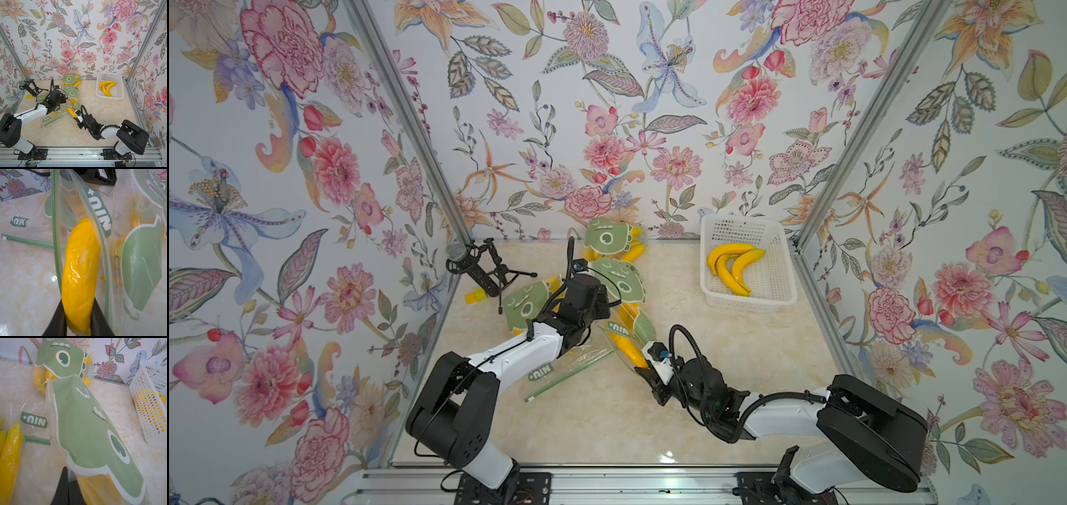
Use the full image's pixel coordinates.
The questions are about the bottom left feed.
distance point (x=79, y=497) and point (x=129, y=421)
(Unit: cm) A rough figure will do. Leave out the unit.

38

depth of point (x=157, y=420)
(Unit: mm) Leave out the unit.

326

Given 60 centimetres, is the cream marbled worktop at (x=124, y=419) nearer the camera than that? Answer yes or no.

Yes.

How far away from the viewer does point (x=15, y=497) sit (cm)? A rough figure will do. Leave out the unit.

16

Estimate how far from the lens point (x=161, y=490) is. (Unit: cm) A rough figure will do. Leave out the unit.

31

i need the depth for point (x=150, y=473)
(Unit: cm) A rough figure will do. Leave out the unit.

32

